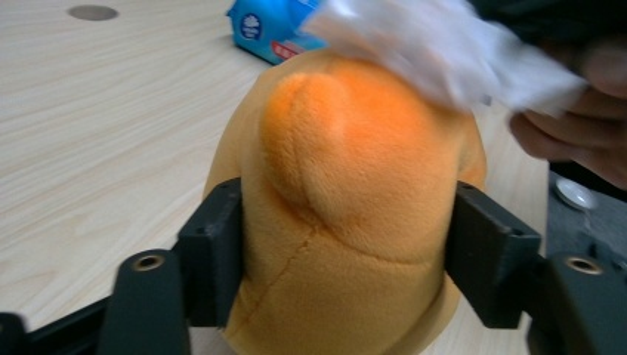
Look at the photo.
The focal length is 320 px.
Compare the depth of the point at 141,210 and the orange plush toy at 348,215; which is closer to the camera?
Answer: the orange plush toy at 348,215
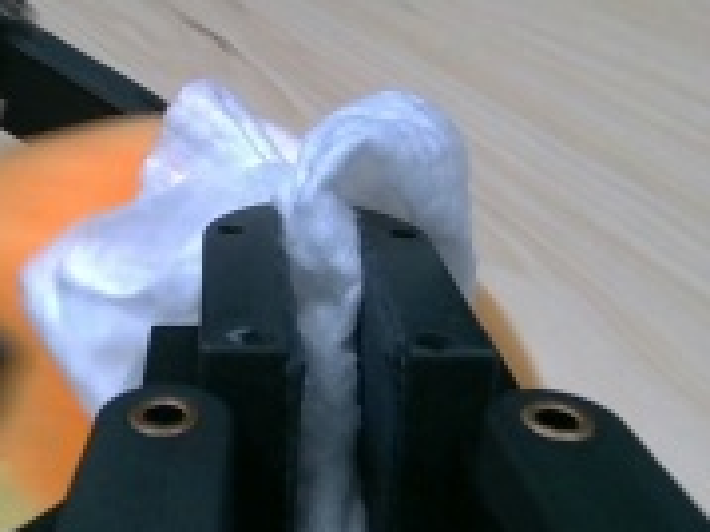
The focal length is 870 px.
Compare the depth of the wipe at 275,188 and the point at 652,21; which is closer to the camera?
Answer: the wipe at 275,188
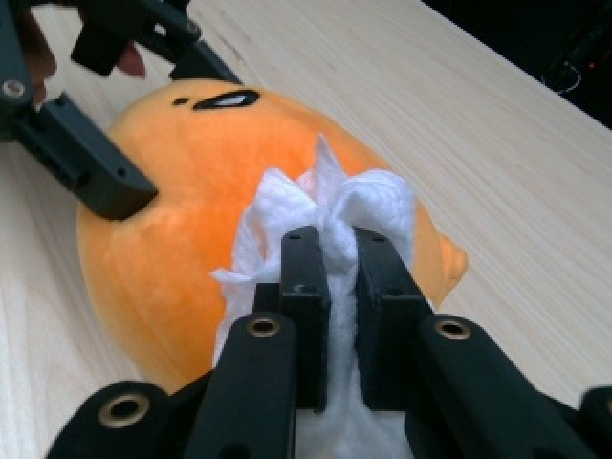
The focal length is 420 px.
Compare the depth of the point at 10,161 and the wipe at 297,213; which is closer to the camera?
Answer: the wipe at 297,213
